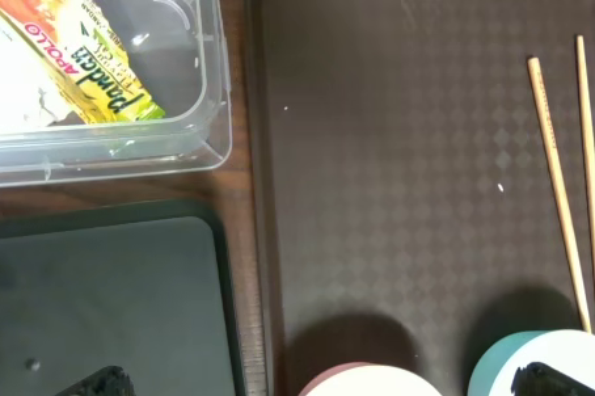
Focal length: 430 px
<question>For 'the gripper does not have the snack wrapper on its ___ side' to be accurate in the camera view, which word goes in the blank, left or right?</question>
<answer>right</answer>
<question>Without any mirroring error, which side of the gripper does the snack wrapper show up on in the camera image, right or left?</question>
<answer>left</answer>
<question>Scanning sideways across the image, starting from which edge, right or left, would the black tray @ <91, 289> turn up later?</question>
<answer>right</answer>
